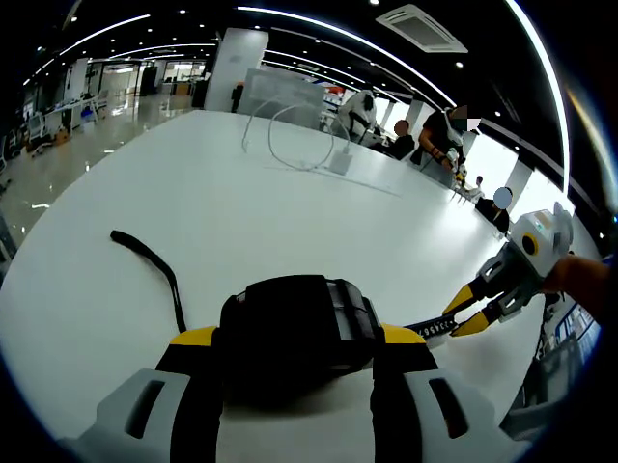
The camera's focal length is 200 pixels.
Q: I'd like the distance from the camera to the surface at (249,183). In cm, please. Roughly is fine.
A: About 32cm
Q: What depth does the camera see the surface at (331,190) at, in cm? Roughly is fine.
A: About 40cm
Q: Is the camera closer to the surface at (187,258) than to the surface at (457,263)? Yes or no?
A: Yes
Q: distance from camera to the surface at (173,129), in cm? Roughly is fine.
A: About 46cm
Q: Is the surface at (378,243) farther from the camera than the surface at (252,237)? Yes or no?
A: Yes
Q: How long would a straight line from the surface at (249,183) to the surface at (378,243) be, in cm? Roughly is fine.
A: About 22cm
